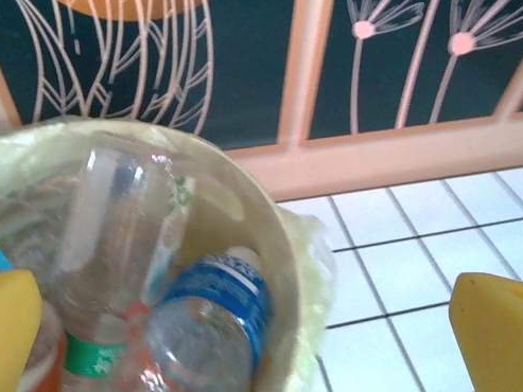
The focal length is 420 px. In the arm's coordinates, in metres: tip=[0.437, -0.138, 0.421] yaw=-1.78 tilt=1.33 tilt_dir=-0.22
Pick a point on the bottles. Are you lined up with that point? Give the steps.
Bottles: pixel (168, 308)
Where the gripper would land if lowered straight down: below the image
Gap right in the image ~ -0.034 m
Gap up in the image ~ 0.061 m
Image right, in the arm's axes = (cos(yaw), sin(yaw)) = (cos(-1.78), sin(-1.78)) = (-0.208, -0.978)
Image up, in the arm's axes = (-sin(yaw), cos(yaw)) = (0.978, -0.208)
Move = gap right * image right + gap up * image up = -0.034 * (-0.208, -0.978) + 0.061 * (0.978, -0.208) = (0.067, 0.021) m
Goal = tip + move = (0.437, -0.138) + (0.067, 0.021) = (0.504, -0.117) m
Distance to move = sqrt(0.067**2 + 0.021**2) = 0.070 m
Lined up (within 0.02 m)? 0.070 >= 0.02, so no
